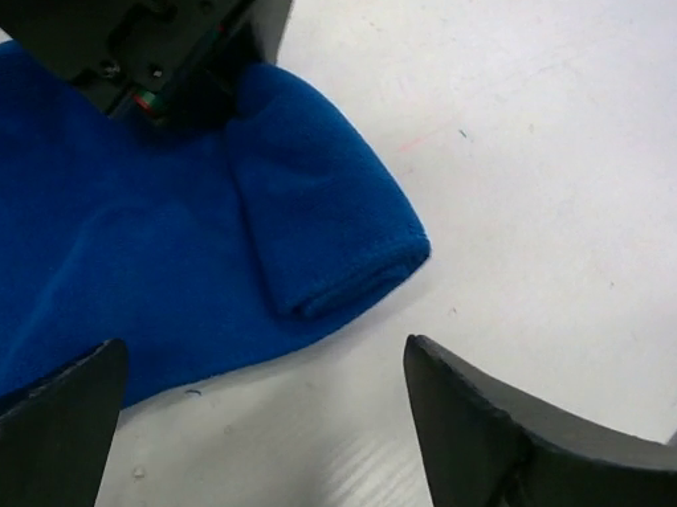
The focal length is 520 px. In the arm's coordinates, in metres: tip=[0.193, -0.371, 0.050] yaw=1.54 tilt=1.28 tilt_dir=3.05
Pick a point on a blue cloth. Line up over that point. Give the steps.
Blue cloth: pixel (39, 228)
Spot straight below the gripper: (246, 380)
Gap right in the picture ≈ -0.074 m
Gap up in the picture ≈ 0.045 m
Picture right, in the arm's axes = (cos(yaw), sin(yaw)) = (cos(1.54), sin(1.54)) = (0.031, 1.000)
Picture up, in the arm's axes = (-sin(yaw), cos(yaw)) = (-1.000, 0.031)
Move = gap right · picture right + gap up · picture up = -0.074 · (0.031, 1.000) + 0.045 · (-1.000, 0.031) = (-0.047, -0.073) m
New position = tip + move = (0.193, -0.371) + (-0.047, -0.073) = (0.146, -0.444) m
Length of the move = √((-0.047)² + (-0.073)²) = 0.087 m
Already lined up (within 0.02 m)? 0.087 ≥ 0.02, so no
